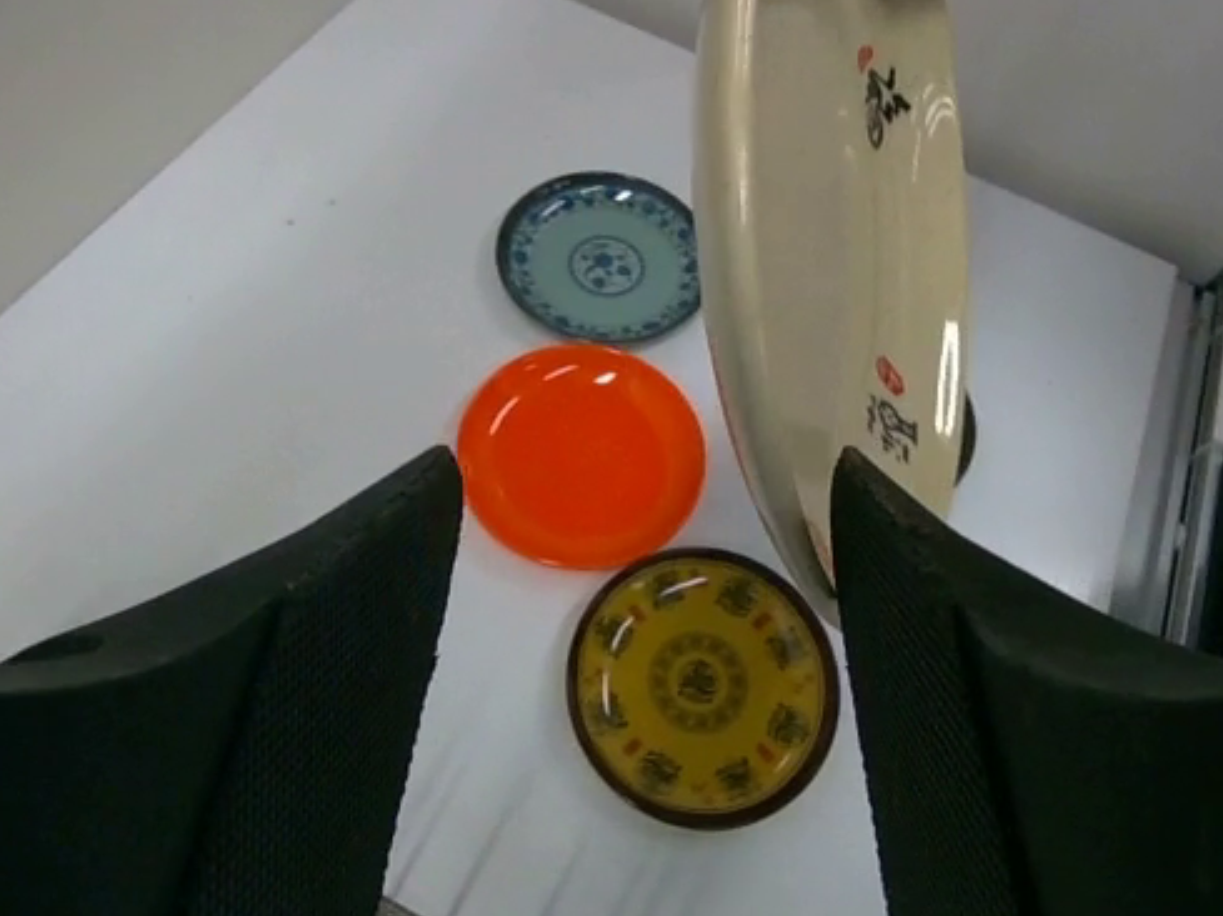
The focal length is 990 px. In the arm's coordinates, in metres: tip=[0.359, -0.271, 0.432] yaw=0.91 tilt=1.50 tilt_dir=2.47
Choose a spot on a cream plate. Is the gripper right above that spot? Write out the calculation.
Cream plate: pixel (831, 183)
Spot straight below the gripper: (547, 868)
Offset right in the picture ≈ 0.042 m
Offset up in the picture ≈ 0.083 m
Picture right, in the arm's axes = (cos(yaw), sin(yaw)) = (cos(0.91), sin(0.91)) = (0.614, 0.790)
Picture up, in the arm's axes = (-sin(yaw), cos(yaw)) = (-0.790, 0.614)
Move = offset right × picture right + offset up × picture up = 0.042 × (0.614, 0.790) + 0.083 × (-0.790, 0.614) = (-0.040, 0.084) m
Target = tip + move = (0.359, -0.271) + (-0.040, 0.084) = (0.319, -0.187) m
Distance to move = √((-0.040)² + 0.084²) = 0.093 m
Lined up (within 0.02 m)? 0.093 ≥ 0.02, so no
